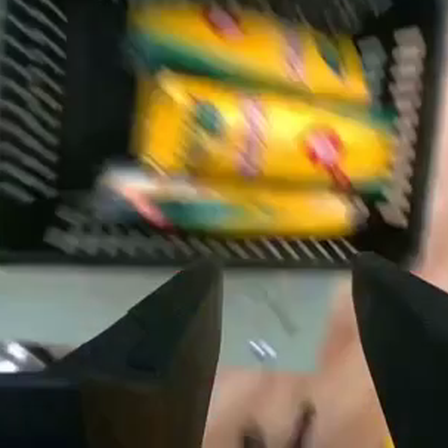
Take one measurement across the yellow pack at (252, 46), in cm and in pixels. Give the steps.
Actual size: about 3.0 cm
Edge pixels: (246, 82), (259, 13)
Apparent size = sqrt((259 - 246)^2 + (82 - 13)^2) = 70 px
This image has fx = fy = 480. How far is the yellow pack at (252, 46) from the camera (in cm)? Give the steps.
Depth = focal length * actual size / apparent size = 480 * 3.0 / 70 = 20.6 cm
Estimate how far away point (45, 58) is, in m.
0.195
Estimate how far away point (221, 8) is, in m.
0.196
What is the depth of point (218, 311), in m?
0.093
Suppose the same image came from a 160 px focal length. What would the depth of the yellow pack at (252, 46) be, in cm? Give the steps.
Depth = focal length * actual size / apparent size = 160 * 3.0 / 70 = 6.9 cm
